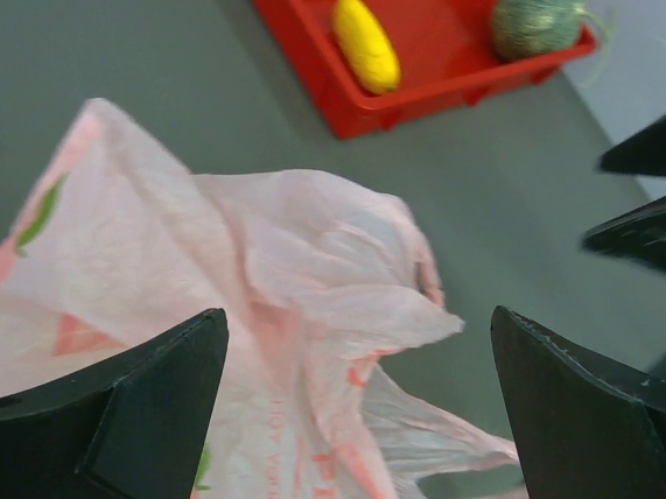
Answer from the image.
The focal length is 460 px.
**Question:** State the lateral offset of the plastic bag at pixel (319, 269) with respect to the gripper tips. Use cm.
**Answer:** left 2.2

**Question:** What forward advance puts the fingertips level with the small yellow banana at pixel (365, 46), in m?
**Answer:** 0.424

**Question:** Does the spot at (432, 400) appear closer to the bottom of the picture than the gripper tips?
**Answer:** yes

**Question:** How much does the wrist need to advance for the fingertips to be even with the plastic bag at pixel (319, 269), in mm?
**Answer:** 78

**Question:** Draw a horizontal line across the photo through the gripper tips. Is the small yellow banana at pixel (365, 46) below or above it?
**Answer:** above

